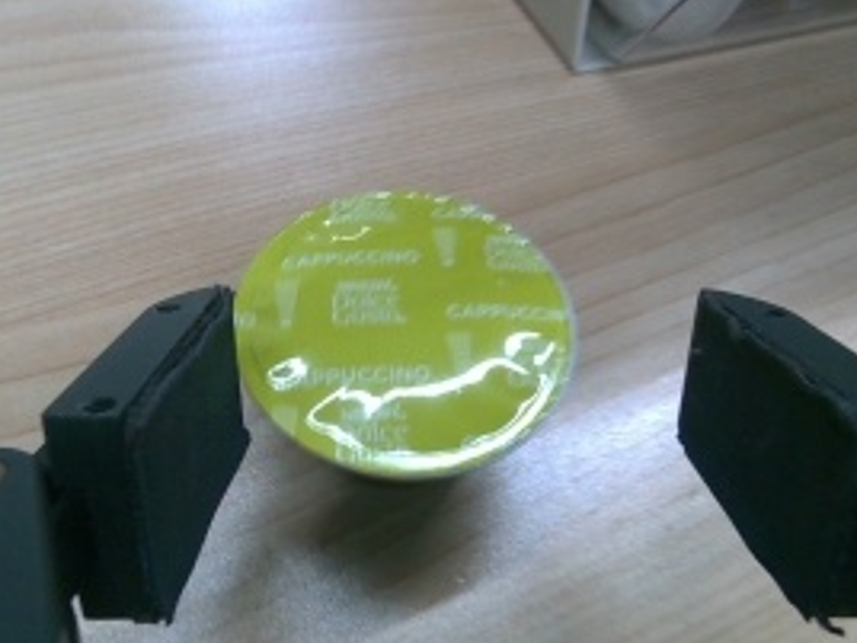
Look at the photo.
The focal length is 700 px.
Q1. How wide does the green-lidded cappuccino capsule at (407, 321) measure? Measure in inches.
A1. 2.0 in.

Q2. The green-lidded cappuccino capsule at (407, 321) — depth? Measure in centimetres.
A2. 10.7 cm.

